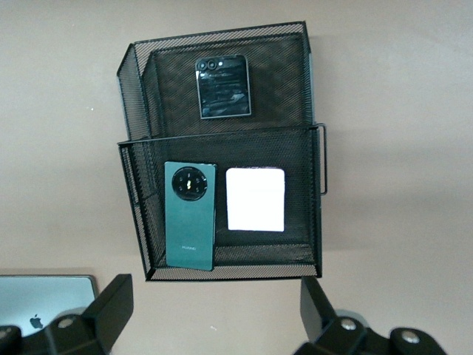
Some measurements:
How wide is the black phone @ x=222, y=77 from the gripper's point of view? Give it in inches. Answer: 2.8 inches.
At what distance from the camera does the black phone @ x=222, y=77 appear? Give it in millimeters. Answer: 394 millimeters.
